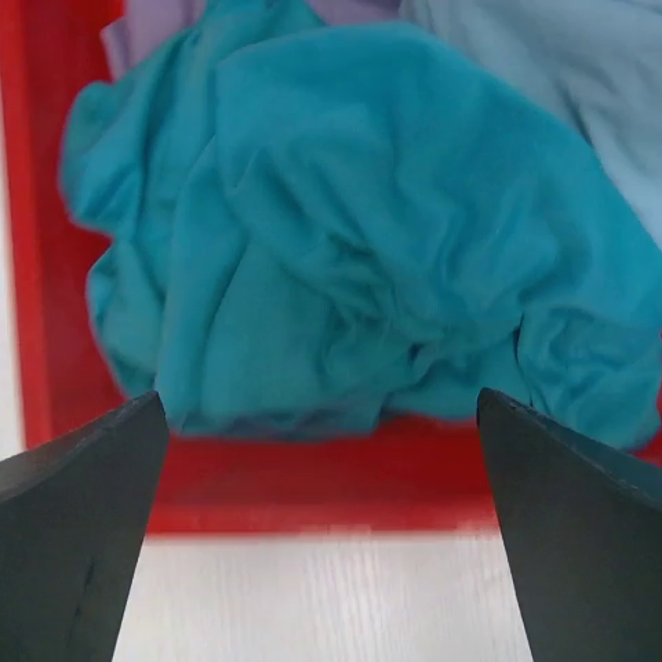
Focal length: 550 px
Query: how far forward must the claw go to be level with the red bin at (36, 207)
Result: Around 11.0 centimeters
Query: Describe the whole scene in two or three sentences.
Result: A gripper with two dark fingers is held over a red bin on a pale surface. Inside the bin is a crumpled teal cloth item, with light blue fabric at the upper right and some purple fabric at the top. The picture is slightly blurry.
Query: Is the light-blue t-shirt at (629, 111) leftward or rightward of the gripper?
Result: Right
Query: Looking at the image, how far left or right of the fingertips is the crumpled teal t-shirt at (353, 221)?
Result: Right: 1.2 centimeters
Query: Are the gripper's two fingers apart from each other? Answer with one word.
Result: Yes
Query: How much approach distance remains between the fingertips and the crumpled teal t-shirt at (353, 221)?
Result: Around 9.7 centimeters
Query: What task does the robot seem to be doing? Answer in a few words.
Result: Picking up clothes from a bin
